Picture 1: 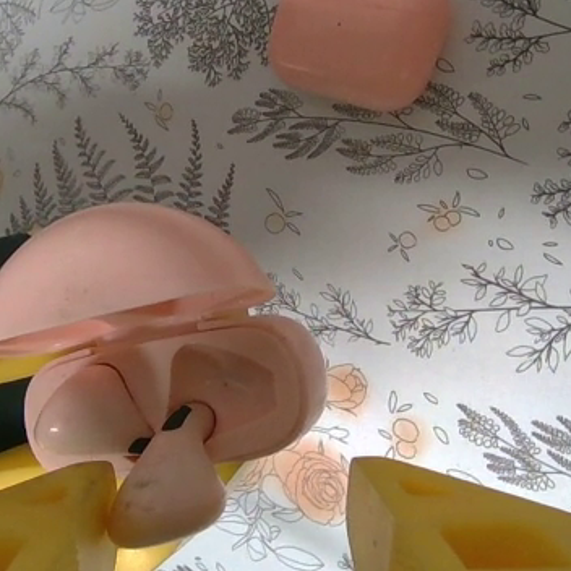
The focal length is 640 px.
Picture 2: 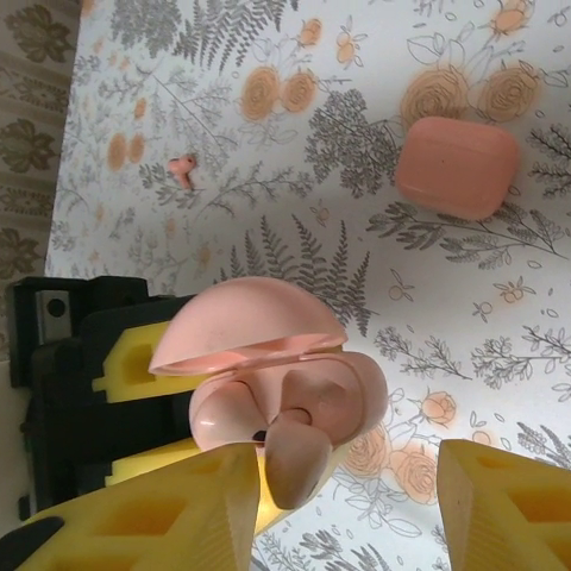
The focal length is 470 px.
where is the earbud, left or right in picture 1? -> left
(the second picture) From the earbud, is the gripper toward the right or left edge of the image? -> right
